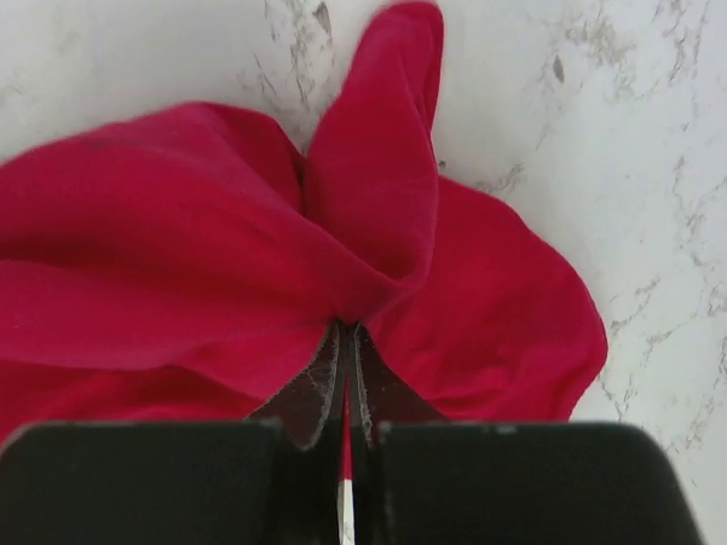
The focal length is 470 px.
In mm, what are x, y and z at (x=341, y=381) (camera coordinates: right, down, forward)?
(-5, 23, 99)

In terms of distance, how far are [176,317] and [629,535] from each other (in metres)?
0.204

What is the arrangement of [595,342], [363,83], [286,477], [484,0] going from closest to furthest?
1. [286,477]
2. [363,83]
3. [484,0]
4. [595,342]

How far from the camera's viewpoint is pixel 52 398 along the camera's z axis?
0.228 m

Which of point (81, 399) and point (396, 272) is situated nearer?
point (396, 272)

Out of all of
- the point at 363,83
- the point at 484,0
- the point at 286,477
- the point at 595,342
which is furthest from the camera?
the point at 595,342

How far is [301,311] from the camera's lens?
0.667 ft

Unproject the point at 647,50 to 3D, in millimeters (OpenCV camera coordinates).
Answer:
(156, -122, 259)

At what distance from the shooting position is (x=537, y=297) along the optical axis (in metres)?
0.261

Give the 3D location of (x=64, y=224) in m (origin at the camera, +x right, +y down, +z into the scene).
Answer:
(-0.130, -0.021, 0.202)

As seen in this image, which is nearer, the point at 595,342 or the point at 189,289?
the point at 189,289

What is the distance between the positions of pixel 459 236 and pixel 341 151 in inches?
3.11

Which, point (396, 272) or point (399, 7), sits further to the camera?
point (399, 7)

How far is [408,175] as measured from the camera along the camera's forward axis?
0.682 feet

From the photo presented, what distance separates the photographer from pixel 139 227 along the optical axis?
7.86 inches

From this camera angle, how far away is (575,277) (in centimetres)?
26.1

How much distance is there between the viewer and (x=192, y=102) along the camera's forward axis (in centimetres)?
22.1

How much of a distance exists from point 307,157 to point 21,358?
16.3 centimetres

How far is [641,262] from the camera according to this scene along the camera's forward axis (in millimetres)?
280

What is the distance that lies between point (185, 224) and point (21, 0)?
14.1 cm

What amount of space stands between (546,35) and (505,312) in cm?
15.0

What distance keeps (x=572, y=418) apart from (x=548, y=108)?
0.184 m

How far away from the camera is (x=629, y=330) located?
28.6cm
